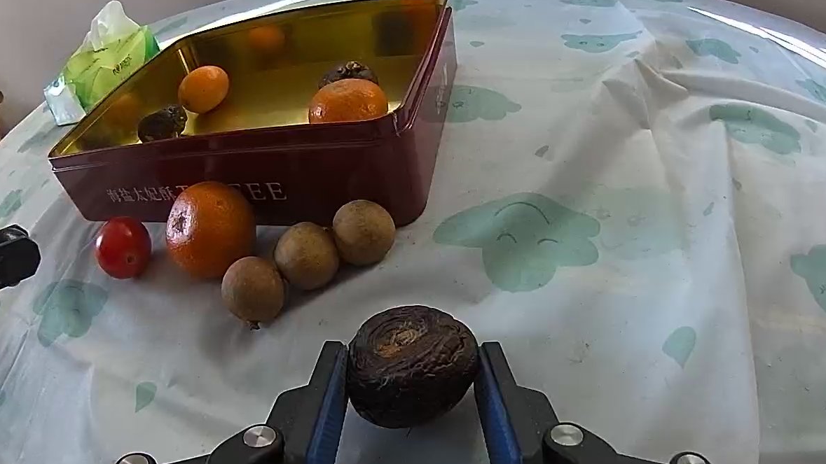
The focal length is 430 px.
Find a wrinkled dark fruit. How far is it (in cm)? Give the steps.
Position in the image: (414, 360)
Endpoints: (348, 367), (476, 367)
Apparent span = 476 - 348 = 128 px
Real span: about 3.4 cm
Depth = focal length * real span / apparent span = 430 * 3.4 / 128 = 11.4 cm
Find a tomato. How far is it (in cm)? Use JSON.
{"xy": [122, 246], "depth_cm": 16.8}
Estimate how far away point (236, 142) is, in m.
0.159
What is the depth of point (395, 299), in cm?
15.3
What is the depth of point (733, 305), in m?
0.109
